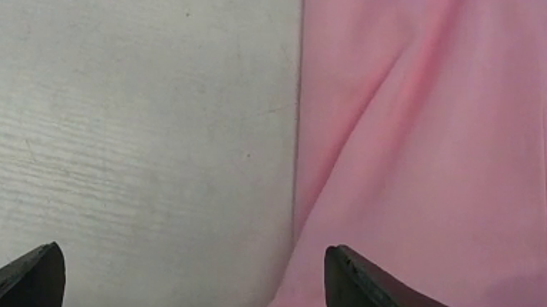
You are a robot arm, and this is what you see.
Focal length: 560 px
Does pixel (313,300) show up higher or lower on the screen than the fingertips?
lower
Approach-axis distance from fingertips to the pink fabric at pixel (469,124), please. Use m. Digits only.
0.112
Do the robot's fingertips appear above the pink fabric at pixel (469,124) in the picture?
no
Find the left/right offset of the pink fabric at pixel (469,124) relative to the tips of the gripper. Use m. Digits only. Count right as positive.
+0.123
